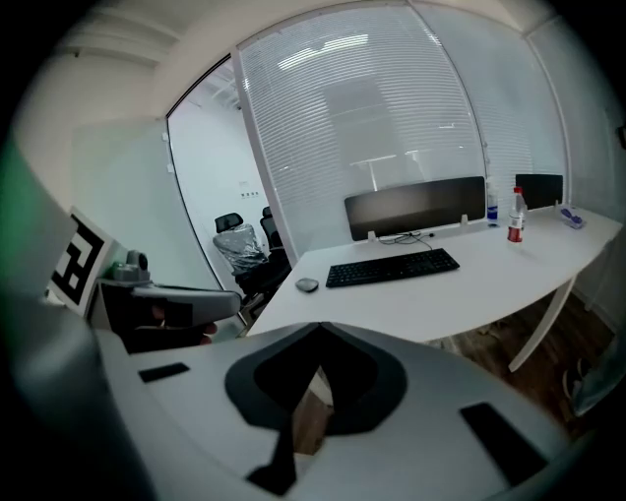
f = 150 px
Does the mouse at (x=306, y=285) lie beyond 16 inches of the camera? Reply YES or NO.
YES.
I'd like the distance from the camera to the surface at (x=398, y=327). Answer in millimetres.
It's about 278 millimetres away.
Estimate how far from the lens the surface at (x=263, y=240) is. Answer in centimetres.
That's 238.7 centimetres.
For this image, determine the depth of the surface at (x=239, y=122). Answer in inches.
Maybe 86.4 inches.
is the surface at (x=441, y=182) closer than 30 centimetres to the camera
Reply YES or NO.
NO.
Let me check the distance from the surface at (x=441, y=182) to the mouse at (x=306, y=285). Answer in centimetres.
Close to 80.7 centimetres.
